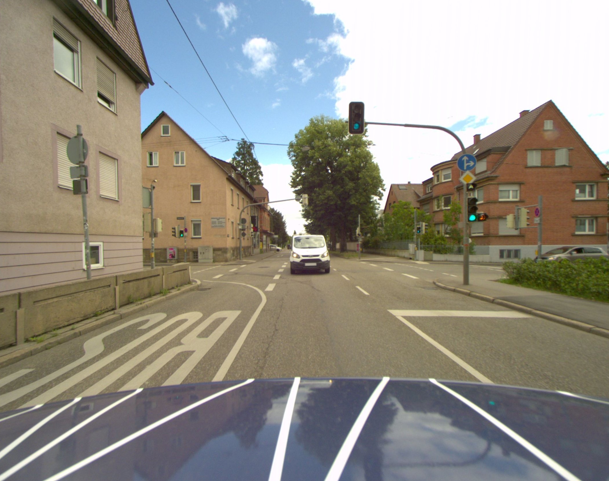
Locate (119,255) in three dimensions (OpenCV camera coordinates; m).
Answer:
(-6.27, 0.50, 8.74)

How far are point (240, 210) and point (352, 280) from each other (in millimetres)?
18376

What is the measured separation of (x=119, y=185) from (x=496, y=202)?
2612 cm

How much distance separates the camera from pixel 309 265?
13.1 meters

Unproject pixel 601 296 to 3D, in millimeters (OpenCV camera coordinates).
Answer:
(7200, 1349, 6528)

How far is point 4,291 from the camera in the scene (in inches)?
206

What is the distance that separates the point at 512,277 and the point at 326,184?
77.9ft

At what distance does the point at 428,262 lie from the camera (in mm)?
20839

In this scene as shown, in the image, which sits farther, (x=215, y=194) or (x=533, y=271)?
(x=215, y=194)

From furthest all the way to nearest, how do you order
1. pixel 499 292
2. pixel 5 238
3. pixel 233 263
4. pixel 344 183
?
pixel 344 183, pixel 233 263, pixel 499 292, pixel 5 238

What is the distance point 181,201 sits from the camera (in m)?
21.8

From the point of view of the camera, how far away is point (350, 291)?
8926mm

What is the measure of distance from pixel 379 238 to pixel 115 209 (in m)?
29.9

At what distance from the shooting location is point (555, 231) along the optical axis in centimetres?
2250

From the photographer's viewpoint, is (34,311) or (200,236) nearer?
(34,311)

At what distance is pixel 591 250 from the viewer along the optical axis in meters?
18.1

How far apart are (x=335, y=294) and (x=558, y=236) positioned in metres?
24.8

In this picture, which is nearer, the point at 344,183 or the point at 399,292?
the point at 399,292

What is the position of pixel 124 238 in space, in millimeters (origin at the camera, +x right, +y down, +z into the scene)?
(-6269, -53, 8975)

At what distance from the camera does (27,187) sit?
574 centimetres

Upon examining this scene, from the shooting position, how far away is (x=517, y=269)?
9274 millimetres

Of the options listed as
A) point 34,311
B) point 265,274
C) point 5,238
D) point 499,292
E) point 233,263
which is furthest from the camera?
point 233,263

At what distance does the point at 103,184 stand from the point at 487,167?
27455mm
